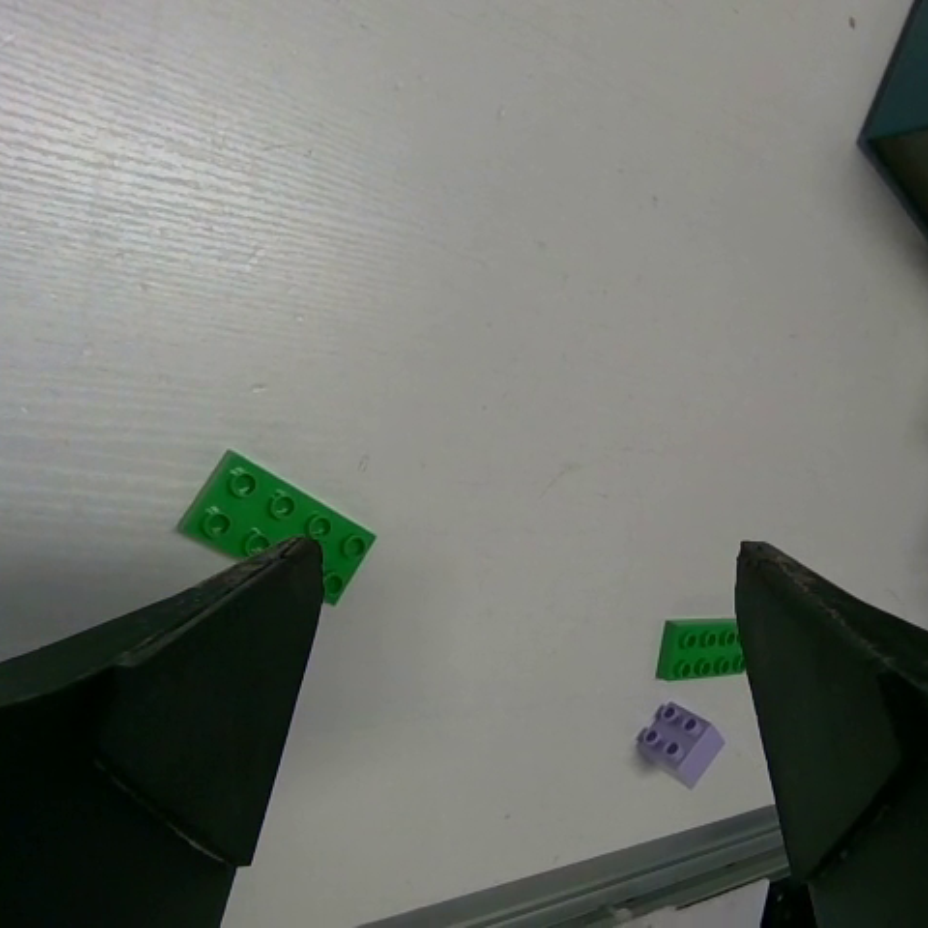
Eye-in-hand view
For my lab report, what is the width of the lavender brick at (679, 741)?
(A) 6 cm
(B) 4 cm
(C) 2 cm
B
